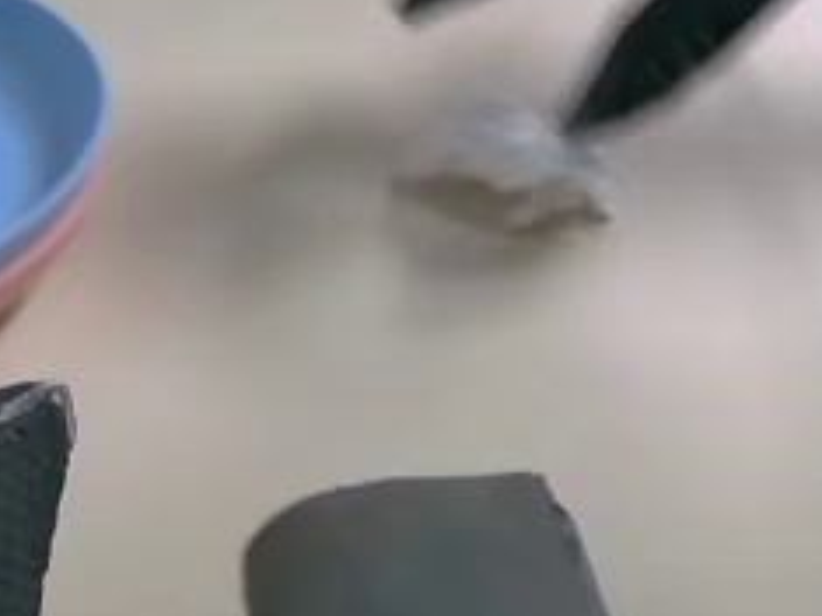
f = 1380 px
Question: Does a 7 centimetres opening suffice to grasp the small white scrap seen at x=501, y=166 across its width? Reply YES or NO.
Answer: YES

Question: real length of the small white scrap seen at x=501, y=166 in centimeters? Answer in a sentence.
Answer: Based on the photo, the length of the small white scrap seen at x=501, y=166 is estimated at 5.6 centimetres.

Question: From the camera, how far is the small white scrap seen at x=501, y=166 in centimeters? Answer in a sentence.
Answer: The range from the camera to the small white scrap seen at x=501, y=166 is 37.2 centimetres.

